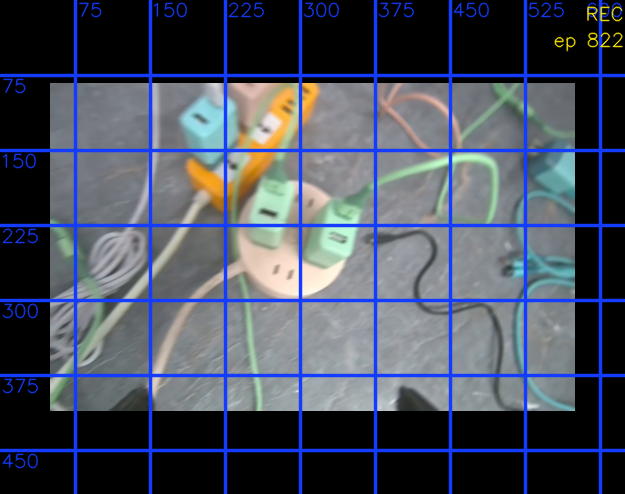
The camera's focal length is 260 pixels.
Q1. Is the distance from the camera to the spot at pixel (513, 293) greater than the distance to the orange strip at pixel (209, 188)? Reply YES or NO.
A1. YES

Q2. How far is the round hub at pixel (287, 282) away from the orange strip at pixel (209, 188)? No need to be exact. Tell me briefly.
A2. Roughly 10 cm.

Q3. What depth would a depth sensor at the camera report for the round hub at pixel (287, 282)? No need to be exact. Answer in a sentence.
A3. Its depth is about 22 cm.

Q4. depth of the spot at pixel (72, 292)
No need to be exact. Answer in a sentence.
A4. It's 18 cm away.

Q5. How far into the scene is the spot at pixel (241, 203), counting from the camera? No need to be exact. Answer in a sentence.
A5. I'd estimate 26 cm.

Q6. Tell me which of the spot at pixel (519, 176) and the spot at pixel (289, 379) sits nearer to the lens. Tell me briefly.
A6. The spot at pixel (289, 379), by the look of it.

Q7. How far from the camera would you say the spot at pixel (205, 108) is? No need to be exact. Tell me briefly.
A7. Roughly 19 cm from the viewpoint.

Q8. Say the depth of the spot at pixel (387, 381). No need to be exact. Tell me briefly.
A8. About 25 cm.

